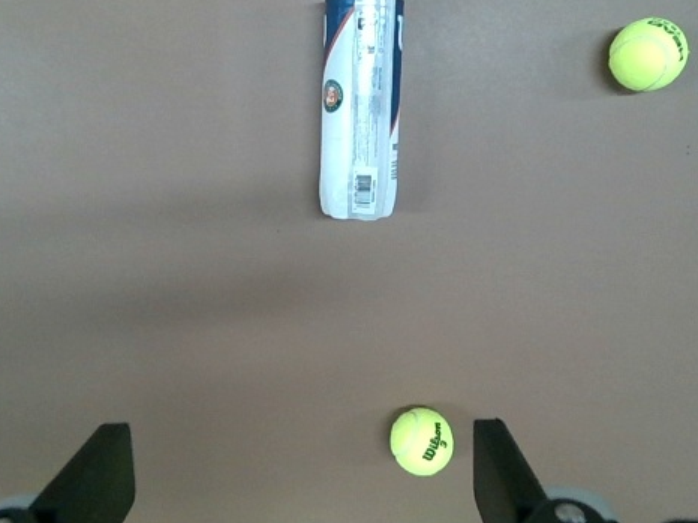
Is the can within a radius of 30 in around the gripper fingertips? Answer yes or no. yes
